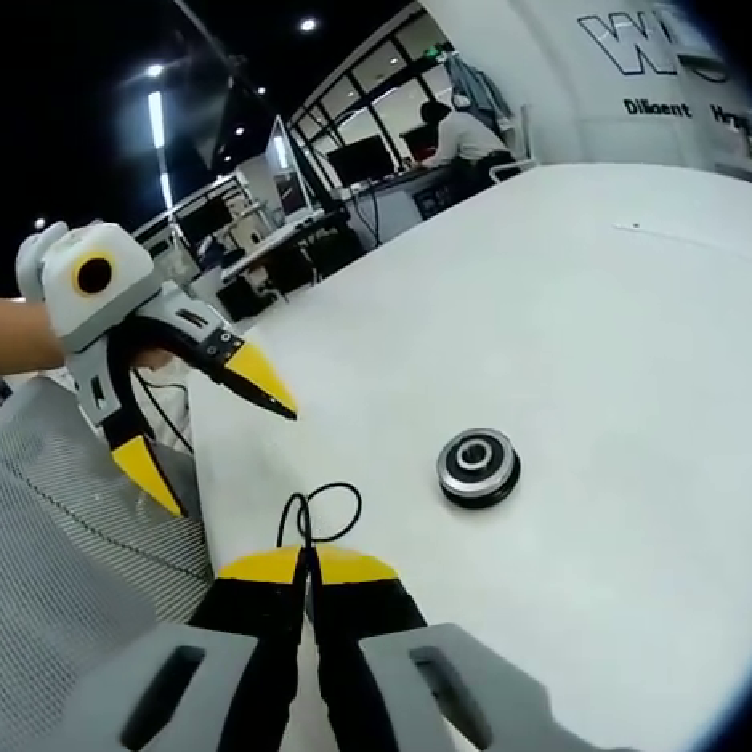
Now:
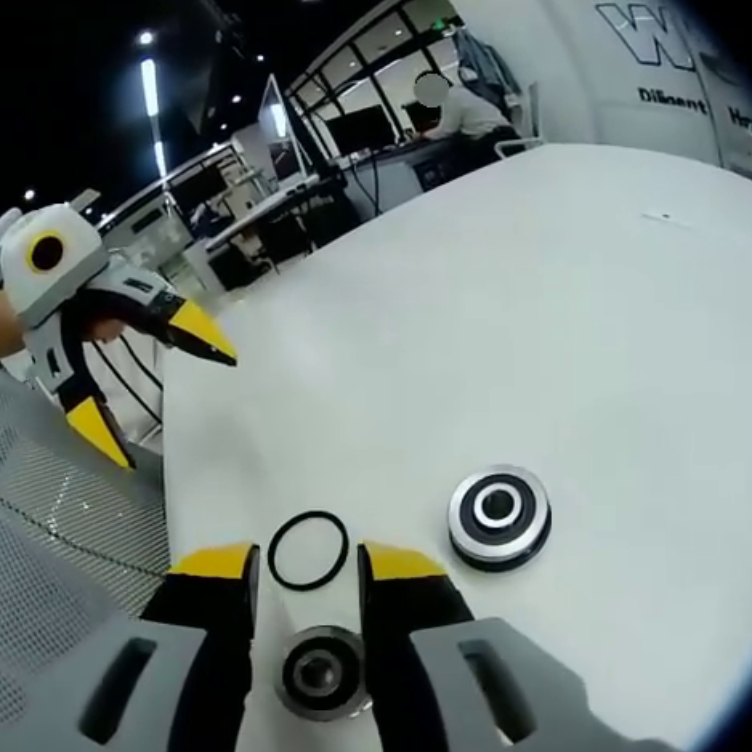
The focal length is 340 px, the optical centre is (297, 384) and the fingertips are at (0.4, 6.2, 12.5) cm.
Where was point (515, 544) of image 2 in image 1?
[489, 481]
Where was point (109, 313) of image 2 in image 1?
[159, 343]
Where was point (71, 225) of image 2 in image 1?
[122, 246]
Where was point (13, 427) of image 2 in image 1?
[57, 432]
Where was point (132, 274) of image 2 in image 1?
[185, 305]
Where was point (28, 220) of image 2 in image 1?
[74, 237]
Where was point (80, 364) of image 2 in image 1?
[128, 397]
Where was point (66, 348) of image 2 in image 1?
[113, 378]
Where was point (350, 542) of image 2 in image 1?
[363, 502]
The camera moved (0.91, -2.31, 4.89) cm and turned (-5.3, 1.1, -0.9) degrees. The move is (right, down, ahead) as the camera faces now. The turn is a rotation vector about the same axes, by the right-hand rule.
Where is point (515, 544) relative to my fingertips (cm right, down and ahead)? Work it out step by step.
Match in image 1: (489, 481)
Lens distortion: too large to triangulate
Estimated depth ≈ 9.3 cm
Right of the camera ≈ 7.8 cm
Down from the camera ≈ 5.7 cm
From the fingertips = (right, down, depth) - fingertips = (7.8, 5.7, 9.3) - (0.4, 6.2, 12.5) = (7.4, -0.5, -3.2) cm
Between the fingers? no
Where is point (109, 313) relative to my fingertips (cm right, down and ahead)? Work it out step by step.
Match in image 1: (159, 343)
Lens distortion: too large to triangulate
Estimated depth ≈ 21.4 cm
Right of the camera ≈ -13.5 cm
Down from the camera ≈ -5.1 cm
From the fingertips = (right, down, depth) - fingertips = (-13.5, -5.1, 21.4) - (0.4, 6.2, 12.5) = (-13.9, -11.3, 8.9) cm
Between the fingers? no
